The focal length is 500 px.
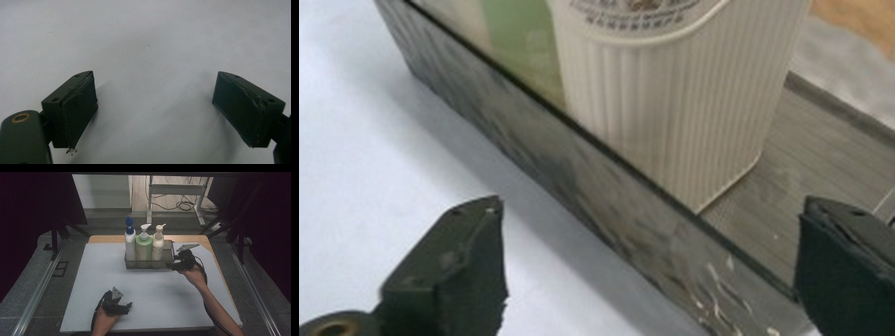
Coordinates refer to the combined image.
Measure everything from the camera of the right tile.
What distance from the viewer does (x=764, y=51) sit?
0.571ft

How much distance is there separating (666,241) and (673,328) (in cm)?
5.3

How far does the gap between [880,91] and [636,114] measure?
0.159 m

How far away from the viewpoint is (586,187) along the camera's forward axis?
0.639 ft

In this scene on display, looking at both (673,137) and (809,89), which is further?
(809,89)

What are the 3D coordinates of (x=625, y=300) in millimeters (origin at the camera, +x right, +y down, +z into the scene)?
(12, 57, 210)

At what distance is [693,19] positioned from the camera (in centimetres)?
13.6

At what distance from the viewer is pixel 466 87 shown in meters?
0.234

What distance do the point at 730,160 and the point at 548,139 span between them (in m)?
0.080

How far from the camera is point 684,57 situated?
0.145 m

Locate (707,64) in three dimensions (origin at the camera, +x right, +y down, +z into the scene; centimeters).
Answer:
(3.4, -3.2, 15.5)

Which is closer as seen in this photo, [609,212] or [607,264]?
[609,212]

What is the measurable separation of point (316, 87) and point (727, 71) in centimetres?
25.0

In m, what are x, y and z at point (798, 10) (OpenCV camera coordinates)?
(0.069, -0.054, 0.172)

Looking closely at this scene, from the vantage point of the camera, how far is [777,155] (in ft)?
0.815

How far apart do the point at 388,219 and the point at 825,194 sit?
0.695 feet

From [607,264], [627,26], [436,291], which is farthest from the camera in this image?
[607,264]

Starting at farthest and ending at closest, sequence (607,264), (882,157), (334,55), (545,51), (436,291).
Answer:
1. (334,55)
2. (882,157)
3. (607,264)
4. (545,51)
5. (436,291)

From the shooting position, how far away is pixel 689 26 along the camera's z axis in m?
0.137

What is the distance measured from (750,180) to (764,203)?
1.4 centimetres

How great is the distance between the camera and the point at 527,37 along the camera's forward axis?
7.23 inches

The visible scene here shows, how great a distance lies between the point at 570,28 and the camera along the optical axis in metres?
0.139

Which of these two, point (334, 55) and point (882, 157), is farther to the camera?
point (334, 55)
